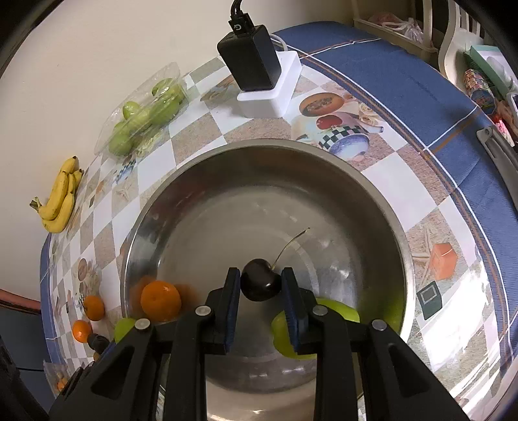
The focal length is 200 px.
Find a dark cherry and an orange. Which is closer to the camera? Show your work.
Dark cherry: pixel (259, 281), depth: about 11.5 cm
Orange: pixel (161, 301), depth: about 14.2 cm
Compare the depths: 11.5 < 14.2
Closer to the camera: dark cherry
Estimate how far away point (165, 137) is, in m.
0.25
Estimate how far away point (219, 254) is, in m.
0.17
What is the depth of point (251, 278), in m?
0.12
